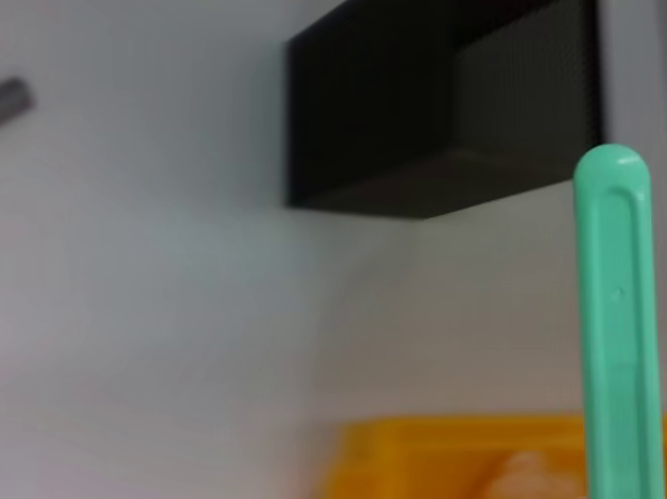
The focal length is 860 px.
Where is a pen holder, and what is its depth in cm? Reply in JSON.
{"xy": [445, 86], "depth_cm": 26.7}
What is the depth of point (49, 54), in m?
0.301
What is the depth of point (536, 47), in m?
0.314
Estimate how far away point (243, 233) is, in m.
0.331
